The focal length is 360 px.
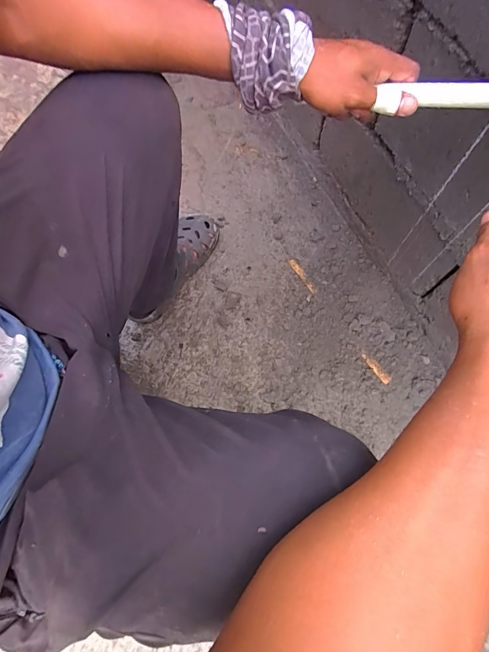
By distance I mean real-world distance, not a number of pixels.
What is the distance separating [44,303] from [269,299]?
0.498 meters

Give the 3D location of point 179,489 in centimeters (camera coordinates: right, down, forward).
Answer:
(-4.3, 10.9, 25.3)

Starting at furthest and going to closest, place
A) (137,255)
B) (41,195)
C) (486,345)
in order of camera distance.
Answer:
(137,255) → (41,195) → (486,345)

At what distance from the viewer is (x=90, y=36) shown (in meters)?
0.292

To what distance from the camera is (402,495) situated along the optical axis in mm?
176

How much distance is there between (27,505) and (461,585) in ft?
1.005

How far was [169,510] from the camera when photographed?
0.801 feet

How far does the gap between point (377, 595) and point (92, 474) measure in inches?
9.02

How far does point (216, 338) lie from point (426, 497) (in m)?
0.638

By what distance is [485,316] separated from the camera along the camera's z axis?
0.221 m

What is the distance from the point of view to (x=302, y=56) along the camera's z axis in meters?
0.313

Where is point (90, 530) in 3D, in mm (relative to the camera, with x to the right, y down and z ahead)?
(-111, 147, 276)

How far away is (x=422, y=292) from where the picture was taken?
690mm

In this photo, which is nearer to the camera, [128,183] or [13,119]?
[128,183]

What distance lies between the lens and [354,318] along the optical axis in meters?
0.759

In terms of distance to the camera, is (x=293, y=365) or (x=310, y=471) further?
(x=293, y=365)

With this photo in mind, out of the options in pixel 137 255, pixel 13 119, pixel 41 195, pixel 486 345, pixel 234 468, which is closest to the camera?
pixel 486 345

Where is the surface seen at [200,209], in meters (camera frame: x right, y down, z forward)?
(-0.108, -0.291, 0.883)

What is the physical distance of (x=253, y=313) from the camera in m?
0.801

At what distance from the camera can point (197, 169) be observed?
2.966ft

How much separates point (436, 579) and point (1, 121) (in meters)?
1.289

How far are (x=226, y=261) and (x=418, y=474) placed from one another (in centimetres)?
70.5

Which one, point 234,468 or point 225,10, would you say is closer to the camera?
point 234,468
